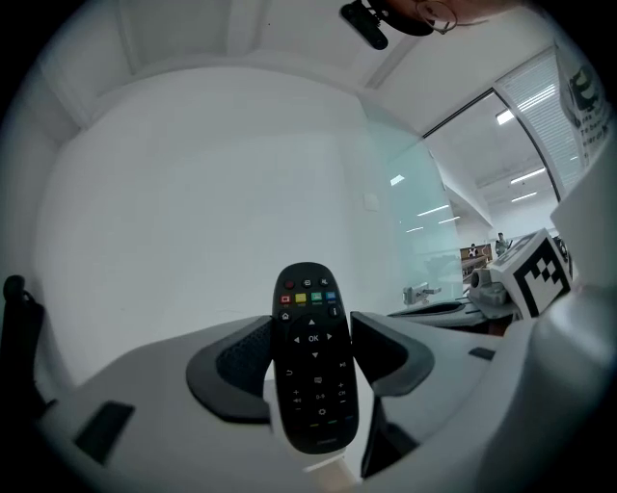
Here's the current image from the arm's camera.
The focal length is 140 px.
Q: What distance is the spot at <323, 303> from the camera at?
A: About 104 millimeters from the camera.
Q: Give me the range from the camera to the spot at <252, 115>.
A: That's 544 millimeters.
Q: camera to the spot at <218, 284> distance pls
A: The camera is 416 millimeters from the spot at <218, 284>.
